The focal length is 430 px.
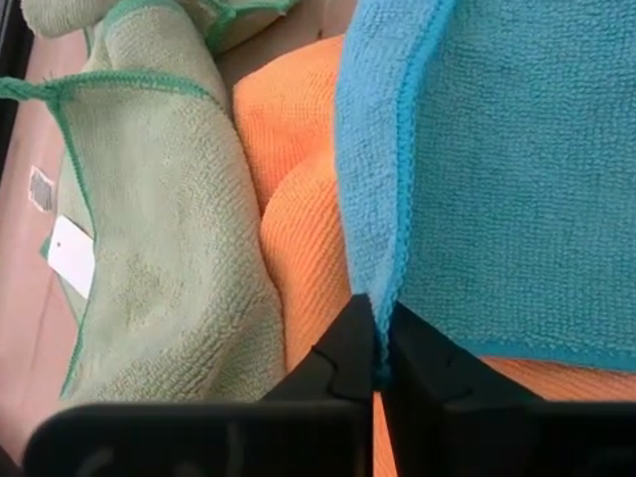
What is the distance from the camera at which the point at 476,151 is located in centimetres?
12.4

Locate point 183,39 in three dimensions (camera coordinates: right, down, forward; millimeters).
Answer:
(-54, -80, 174)

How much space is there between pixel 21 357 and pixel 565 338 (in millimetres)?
349

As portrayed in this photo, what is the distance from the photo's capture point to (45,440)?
3.6 centimetres

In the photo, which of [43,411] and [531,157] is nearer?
[531,157]

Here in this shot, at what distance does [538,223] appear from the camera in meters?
0.119

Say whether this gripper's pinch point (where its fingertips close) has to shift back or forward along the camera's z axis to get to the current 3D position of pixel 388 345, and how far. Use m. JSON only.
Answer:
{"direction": "back", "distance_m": 0.025}

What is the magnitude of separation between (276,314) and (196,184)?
0.173 feet

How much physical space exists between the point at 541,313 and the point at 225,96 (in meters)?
0.139

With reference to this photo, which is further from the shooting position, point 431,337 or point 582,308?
point 582,308

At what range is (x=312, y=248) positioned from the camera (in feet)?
0.425

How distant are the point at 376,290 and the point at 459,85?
6.8 cm

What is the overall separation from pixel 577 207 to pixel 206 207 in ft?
0.373

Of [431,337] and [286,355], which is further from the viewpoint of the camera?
[286,355]

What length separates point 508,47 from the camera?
0.406 feet

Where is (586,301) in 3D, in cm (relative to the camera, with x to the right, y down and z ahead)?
(7.3, 1.7, 11.2)

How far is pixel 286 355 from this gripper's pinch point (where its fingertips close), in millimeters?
46

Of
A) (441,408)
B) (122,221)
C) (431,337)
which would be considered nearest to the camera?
(441,408)

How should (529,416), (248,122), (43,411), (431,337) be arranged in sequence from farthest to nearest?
(43,411)
(248,122)
(431,337)
(529,416)

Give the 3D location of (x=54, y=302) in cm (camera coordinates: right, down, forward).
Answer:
(-17.8, 4.4, 29.5)

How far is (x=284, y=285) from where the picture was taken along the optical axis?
0.455 ft

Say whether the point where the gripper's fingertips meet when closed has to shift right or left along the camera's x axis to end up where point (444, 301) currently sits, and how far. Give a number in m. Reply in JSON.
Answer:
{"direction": "right", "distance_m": 0.022}

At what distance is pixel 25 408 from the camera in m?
0.302

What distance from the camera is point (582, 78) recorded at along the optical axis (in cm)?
11.7

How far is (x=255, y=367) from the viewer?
13.8 cm

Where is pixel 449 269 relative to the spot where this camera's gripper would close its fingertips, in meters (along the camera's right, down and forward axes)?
(0.024, -0.011, 0.014)

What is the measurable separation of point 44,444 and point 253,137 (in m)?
0.133
